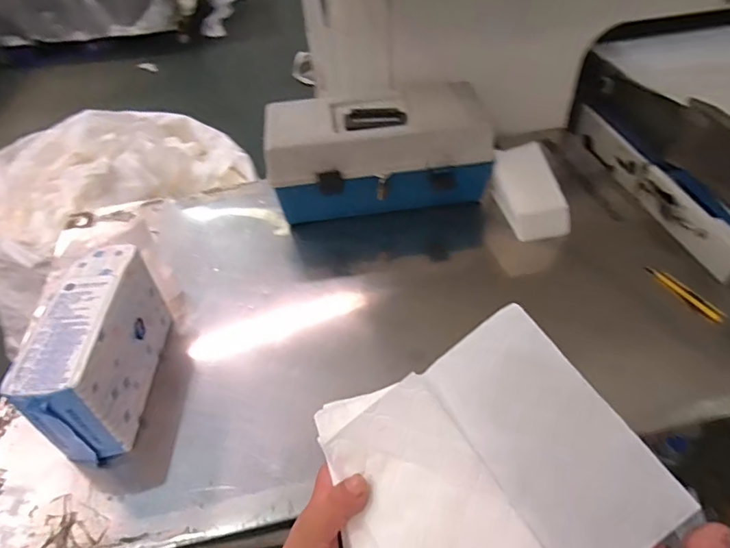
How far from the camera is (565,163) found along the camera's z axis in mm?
1030

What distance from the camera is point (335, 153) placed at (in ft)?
2.73

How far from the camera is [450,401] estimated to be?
0.33 m

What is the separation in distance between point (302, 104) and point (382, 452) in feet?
2.50

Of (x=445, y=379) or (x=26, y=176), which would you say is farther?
(x=26, y=176)

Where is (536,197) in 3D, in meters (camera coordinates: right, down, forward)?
(0.296, -0.132, 0.842)

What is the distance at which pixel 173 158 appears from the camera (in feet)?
5.21

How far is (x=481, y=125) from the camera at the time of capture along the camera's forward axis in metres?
0.84

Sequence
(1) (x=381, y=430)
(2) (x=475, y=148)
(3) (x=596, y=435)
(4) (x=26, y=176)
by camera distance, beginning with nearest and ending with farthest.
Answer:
(3) (x=596, y=435) < (1) (x=381, y=430) < (2) (x=475, y=148) < (4) (x=26, y=176)

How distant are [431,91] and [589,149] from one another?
1.469ft

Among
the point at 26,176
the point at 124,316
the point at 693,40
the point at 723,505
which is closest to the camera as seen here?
the point at 124,316

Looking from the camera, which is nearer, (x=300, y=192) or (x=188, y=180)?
(x=300, y=192)

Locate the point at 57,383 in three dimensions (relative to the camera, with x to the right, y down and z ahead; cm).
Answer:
(-33.9, 12.1, 53.8)

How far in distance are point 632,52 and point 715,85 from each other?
7.78 inches

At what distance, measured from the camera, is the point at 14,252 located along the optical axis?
1343 millimetres

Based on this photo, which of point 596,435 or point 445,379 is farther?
point 445,379

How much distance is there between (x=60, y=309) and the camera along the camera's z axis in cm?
61.9

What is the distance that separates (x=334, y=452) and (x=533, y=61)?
97.3 centimetres

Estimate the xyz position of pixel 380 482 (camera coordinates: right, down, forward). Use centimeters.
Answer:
(1.0, 13.9, 32.5)

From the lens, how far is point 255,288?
862 millimetres

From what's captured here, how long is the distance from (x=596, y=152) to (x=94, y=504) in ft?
3.82

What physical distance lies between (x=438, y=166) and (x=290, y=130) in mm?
270

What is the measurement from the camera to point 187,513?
576mm
